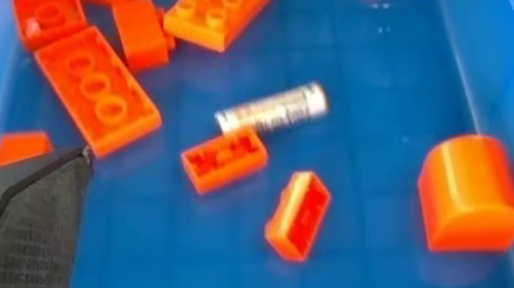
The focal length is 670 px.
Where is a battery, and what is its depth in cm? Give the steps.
Position in the image: (297, 105)
Edges: (221, 129), (325, 96)
Apparent size = √((325 − 221)² + (129 − 96)²) = 109 px
True size ≈ 4.6 cm
Distance from the camera = focal length × true size ÷ apparent size = 670 × 4.6 ÷ 109 = 28.3 cm
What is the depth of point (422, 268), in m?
0.241
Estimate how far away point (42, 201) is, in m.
0.082
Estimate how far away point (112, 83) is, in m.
0.278
